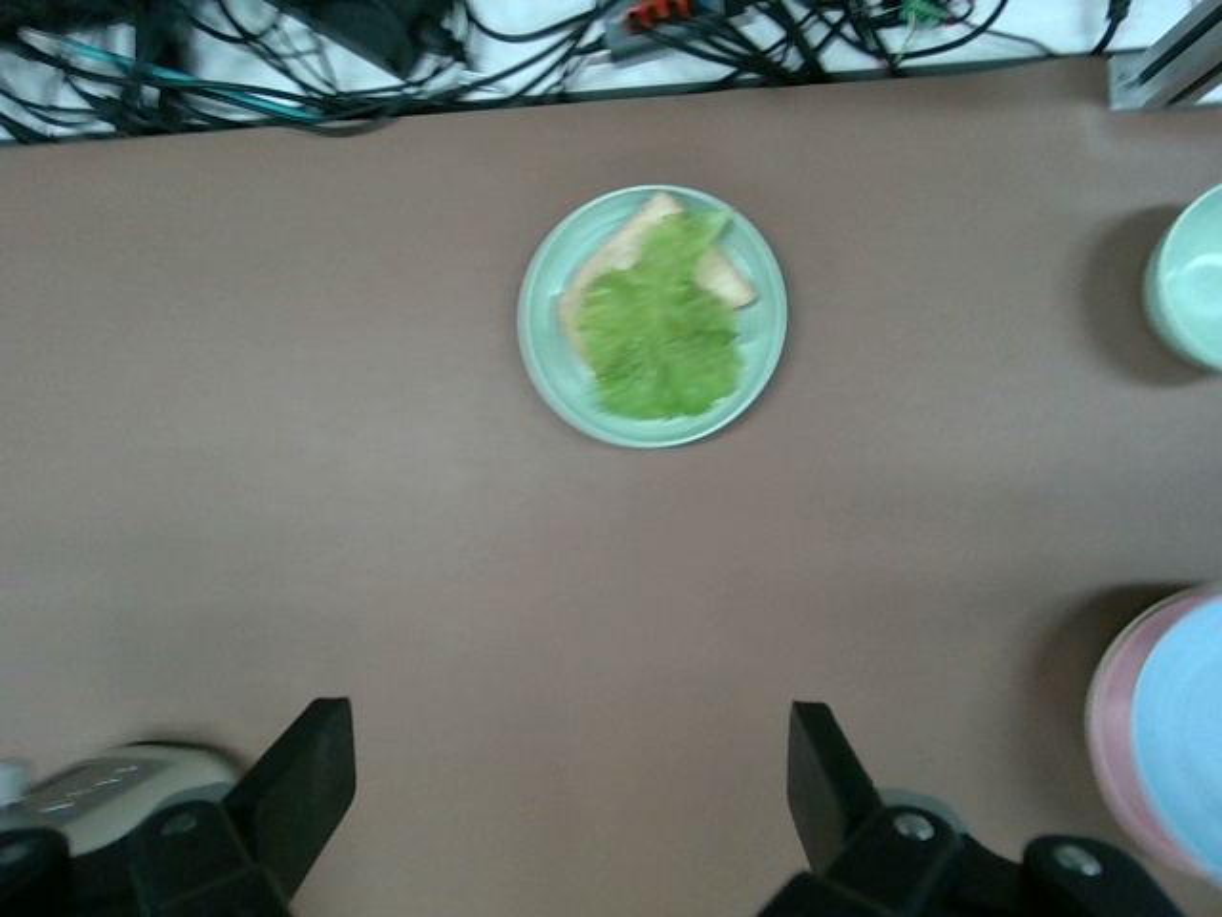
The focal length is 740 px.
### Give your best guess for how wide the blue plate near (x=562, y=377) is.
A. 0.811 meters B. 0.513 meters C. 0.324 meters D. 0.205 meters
D

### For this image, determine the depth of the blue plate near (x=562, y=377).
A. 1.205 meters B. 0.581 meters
B

